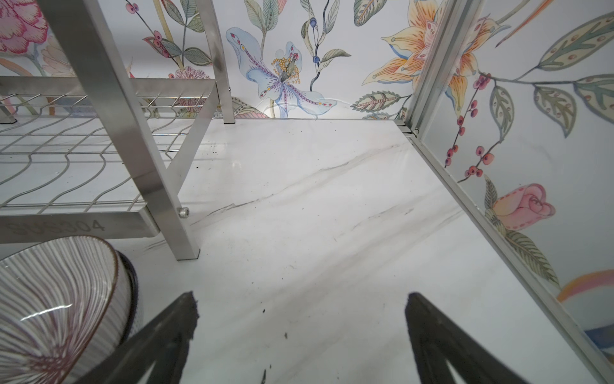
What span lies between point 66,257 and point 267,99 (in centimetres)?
39.1

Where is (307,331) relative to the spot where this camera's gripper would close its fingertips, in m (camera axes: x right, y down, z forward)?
(0.008, 0.060, 0.075)

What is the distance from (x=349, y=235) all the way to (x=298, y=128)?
23.0cm

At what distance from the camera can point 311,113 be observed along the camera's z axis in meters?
0.473

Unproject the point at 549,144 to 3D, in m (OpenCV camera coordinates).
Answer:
(0.290, -0.040, 0.247)

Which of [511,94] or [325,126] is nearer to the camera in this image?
[511,94]

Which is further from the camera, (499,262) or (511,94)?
(511,94)

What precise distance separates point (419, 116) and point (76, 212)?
20.92 inches

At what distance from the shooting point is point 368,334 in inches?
6.65

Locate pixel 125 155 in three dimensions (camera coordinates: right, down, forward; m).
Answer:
(-0.109, -0.015, 0.135)

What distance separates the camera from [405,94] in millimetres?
458

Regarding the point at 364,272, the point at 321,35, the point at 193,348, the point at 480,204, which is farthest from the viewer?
the point at 321,35

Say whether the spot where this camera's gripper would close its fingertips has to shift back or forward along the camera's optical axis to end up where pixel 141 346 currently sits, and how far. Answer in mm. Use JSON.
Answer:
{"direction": "back", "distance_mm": 29}

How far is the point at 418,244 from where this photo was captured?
0.230 meters

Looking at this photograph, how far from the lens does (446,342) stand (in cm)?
7.0

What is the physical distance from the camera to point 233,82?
0.436 meters

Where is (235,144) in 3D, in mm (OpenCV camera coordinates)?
(-105, -57, 354)

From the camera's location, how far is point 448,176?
1.261ft

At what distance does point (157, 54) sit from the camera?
1.305 feet

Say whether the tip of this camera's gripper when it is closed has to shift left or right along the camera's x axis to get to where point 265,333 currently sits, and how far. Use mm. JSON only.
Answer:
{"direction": "left", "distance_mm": 25}

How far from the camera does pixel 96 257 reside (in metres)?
0.139

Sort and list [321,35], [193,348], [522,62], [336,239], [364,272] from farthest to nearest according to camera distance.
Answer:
1. [321,35]
2. [522,62]
3. [336,239]
4. [364,272]
5. [193,348]

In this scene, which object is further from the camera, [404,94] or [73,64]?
[404,94]

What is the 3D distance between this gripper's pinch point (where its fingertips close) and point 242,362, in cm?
10.1

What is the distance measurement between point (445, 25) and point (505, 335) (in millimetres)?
422

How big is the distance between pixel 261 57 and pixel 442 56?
33.2 cm

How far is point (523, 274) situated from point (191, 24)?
1.923ft
